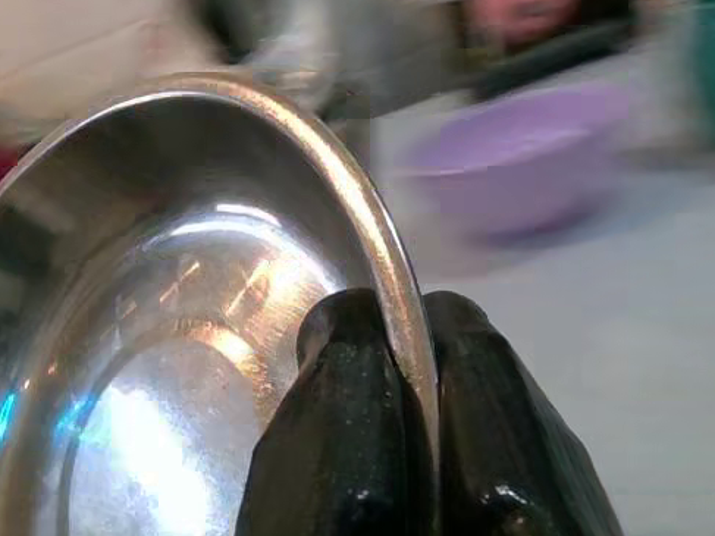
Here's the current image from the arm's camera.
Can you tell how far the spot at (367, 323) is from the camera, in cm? The distance between the lens and the spot at (367, 323) is 8.0 centimetres.
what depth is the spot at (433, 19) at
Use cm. Seen from the camera, the spot at (433, 19) lies at a depth of 94.7 centimetres.
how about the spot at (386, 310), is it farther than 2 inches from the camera yes
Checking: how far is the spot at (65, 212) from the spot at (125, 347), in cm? The Euclidean distance from the spot at (65, 212) to the spot at (125, 347) measures 3.9 centimetres.
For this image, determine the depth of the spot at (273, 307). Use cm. The spot at (273, 307) lies at roughly 13.4 centimetres from the camera.
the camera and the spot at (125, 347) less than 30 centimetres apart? yes
